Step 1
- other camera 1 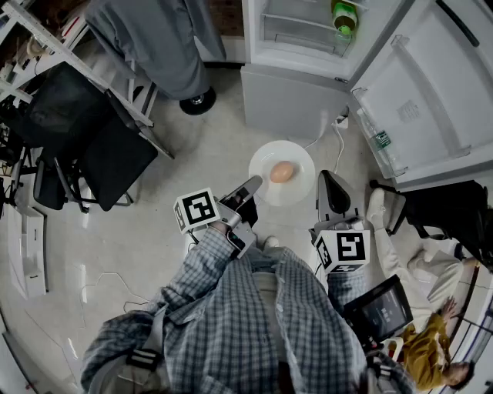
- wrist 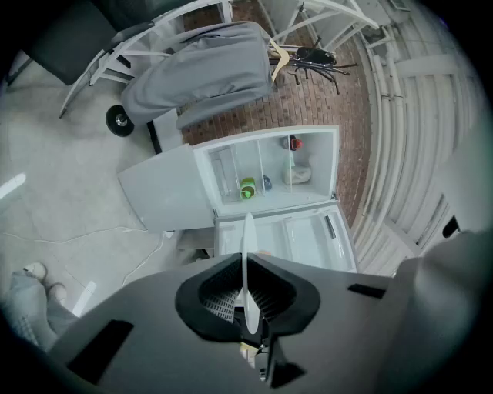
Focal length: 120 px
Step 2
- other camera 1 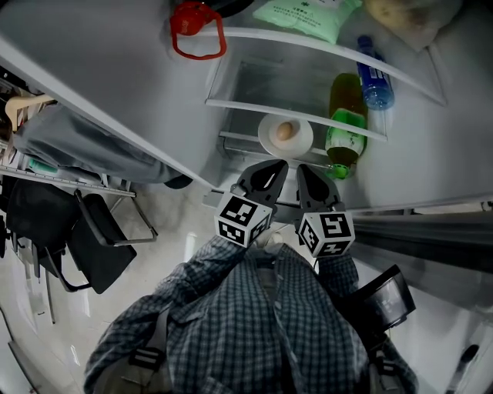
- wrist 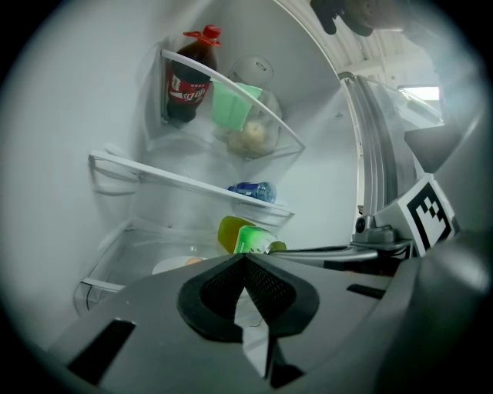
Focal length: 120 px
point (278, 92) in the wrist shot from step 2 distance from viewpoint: 321 mm
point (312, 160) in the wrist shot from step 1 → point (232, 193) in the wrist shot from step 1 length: 641 mm
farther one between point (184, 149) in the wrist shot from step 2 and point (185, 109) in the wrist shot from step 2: point (184, 149) in the wrist shot from step 2
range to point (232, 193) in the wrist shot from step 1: 811 mm
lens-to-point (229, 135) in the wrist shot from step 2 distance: 400 mm
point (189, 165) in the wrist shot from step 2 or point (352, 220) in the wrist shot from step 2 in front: point (352, 220) in the wrist shot from step 2
